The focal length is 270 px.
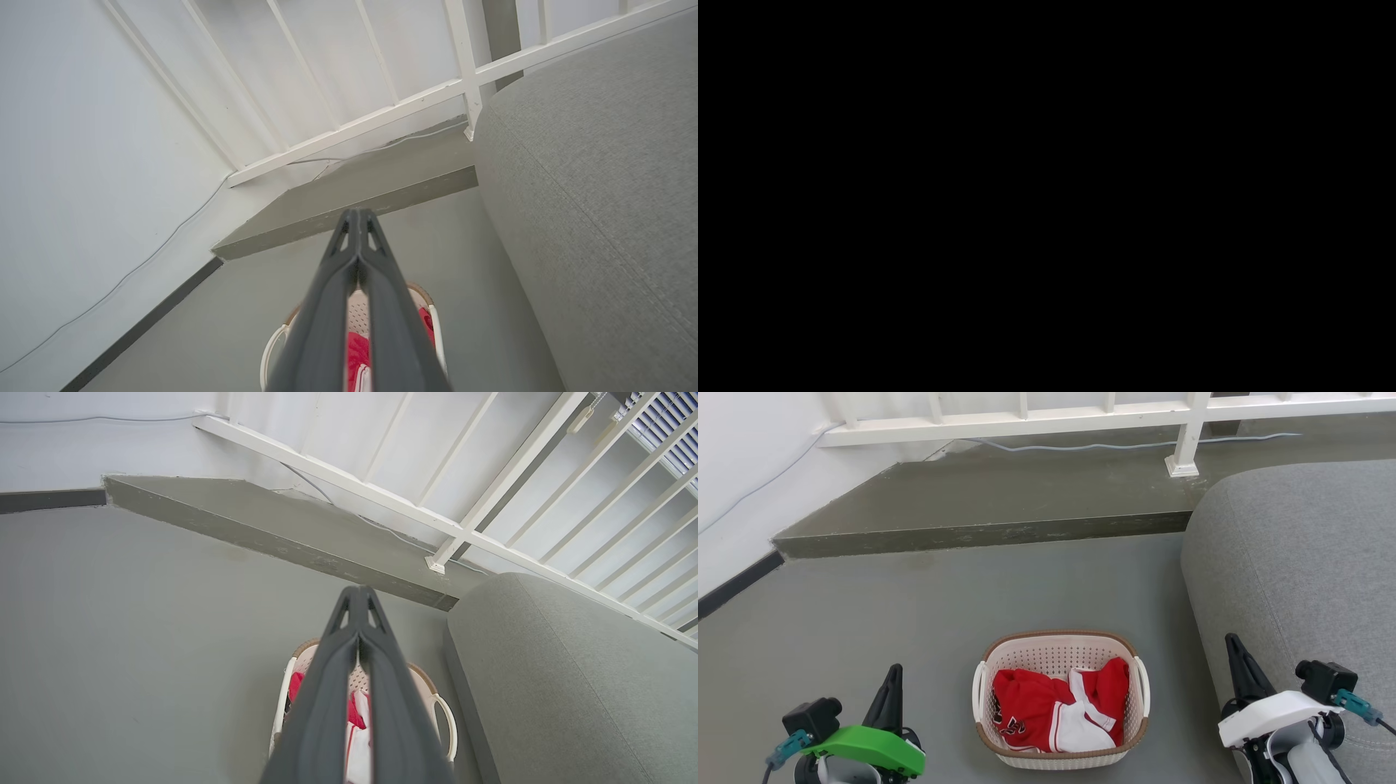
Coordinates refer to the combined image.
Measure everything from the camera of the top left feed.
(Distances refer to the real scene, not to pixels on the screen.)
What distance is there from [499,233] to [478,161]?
5.00 inches

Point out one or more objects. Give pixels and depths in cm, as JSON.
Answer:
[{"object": "laundry basket", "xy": [272, 340], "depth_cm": 44.6}]

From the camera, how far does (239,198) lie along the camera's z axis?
99.0cm

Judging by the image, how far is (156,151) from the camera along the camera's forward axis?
800mm

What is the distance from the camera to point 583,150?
0.25 m

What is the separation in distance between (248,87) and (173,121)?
10.47 inches

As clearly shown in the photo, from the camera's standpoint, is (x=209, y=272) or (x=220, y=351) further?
(x=209, y=272)

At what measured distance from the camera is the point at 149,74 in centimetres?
74.5

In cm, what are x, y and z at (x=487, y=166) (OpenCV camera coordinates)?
(21.3, -4.3, 41.3)

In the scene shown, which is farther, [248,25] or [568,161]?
[248,25]

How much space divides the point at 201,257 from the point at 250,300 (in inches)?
12.44

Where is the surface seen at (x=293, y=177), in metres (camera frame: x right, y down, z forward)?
(-0.232, -0.068, 1.090)

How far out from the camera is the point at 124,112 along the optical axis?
73.2cm

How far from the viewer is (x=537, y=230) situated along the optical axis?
0.889ft

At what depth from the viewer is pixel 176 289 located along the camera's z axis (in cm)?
92.3

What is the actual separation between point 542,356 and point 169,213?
1017 millimetres

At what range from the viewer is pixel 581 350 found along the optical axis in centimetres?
21.5
